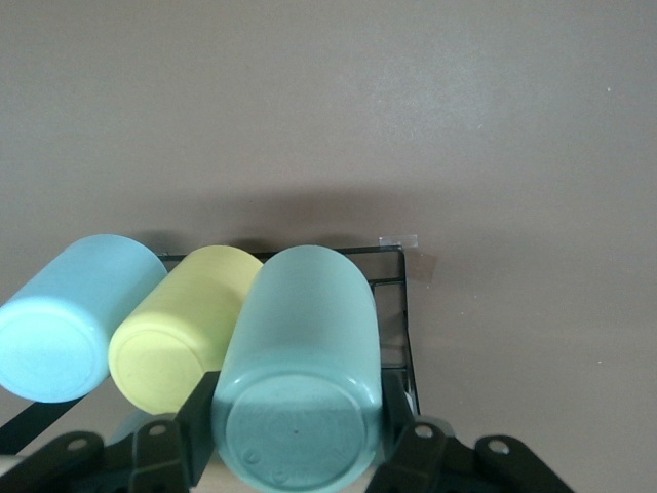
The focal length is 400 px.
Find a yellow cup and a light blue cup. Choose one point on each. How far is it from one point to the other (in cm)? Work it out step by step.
Yellow cup: pixel (175, 338), depth ≈ 17.8 cm
Light blue cup: pixel (58, 324), depth ≈ 18.8 cm
Offset across the image ≈ 6.0 cm
Depth offset = 18.8 − 17.8 = 1.0 cm
Straight-line distance = √(offset across the image² + depth offset²) = √(6.0² + 1.0²) = 6.1 cm
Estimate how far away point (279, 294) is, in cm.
16.6
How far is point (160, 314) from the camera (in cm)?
18.0
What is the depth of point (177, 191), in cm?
32.7
